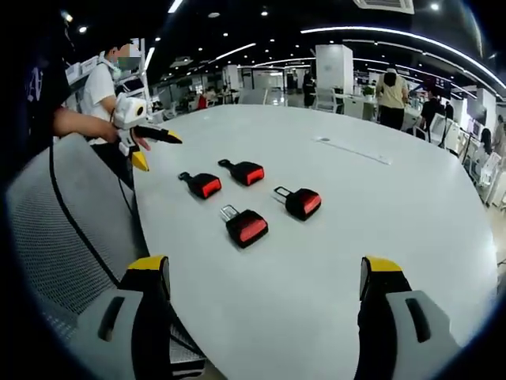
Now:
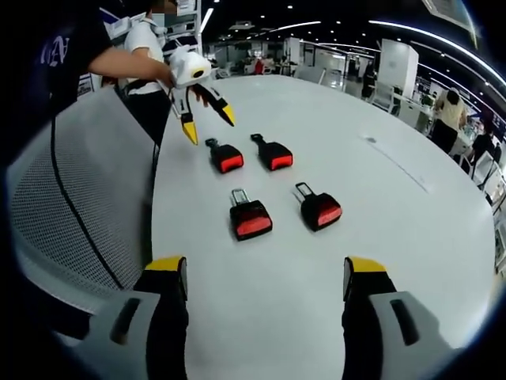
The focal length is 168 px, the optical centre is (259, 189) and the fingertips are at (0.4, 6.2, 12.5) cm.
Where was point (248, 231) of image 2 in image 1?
[249, 236]
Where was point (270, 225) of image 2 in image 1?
[266, 225]
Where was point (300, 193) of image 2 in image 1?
[281, 195]
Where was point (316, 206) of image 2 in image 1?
[298, 200]
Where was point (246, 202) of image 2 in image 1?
[237, 214]
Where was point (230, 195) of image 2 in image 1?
[220, 213]
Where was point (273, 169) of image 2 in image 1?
[249, 183]
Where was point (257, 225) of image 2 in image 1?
[255, 228]
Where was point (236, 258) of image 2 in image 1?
[244, 264]
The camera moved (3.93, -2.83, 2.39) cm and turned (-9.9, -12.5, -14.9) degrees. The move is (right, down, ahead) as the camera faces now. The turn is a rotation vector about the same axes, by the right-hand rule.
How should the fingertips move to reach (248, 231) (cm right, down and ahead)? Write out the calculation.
Same point in image 1: (249, 236)
Lens distortion: small
With the camera's turn undone = (249, 236) rotated by (9.9, 12.5, 14.9) degrees = (277, 207)
Disparity in x = 277 - 248 = 29 px
Pixels from centre = 277 - 259 = 18 px
Depth = (focal length * move right - pixels from centre * move ahead) / disparity = (168 * 3.93 - 18 * 2.39) / 29 = (660.24 - 43.02) / 29 = 617.22 / 29 = 21.3 cm
Right of the camera ≈ -1.4 cm
Down from the camera ≈ 5.5 cm
Offset = (right, down, depth) - fingertips = (-1.4, 5.5, 21.3) - (0.4, 6.2, 12.5) = (-1.8, -0.7, 8.8) cm
Would the fingertips close on that exact spot? no
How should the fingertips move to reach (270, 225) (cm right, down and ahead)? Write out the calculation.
Same point in image 1: (266, 225)
Lens distortion: small
With the camera's turn undone = (266, 225) rotated by (9.9, 12.5, 14.9) degrees = (297, 202)
Disparity in x = 297 - 270 = 27 px
Pixels from centre = 297 - 259 = 38 px
Depth = (focal length * move right - pixels from centre * move ahead) / disparity = (168 * 3.93 - 38 * 2.39) / 27 = (660.24 - 90.82) / 27 = 569.42 / 27 = 21.1 cm
Right of the camera = (x - centre x) * depth / focal length = (270 - 259) * 21.1 / 168 = 1.4 cm
Down from the camera = (y - centre y) * depth / focal length = (225 - 189) * 21.1 / 168 = 4.5 cm
Offset = (right, down, depth) - fingertips = (1.4, 4.5, 21.1) - (0.4, 6.2, 12.5) = (1.0, -1.7, 8.6) cm
Would the fingertips close on that exact spot? no
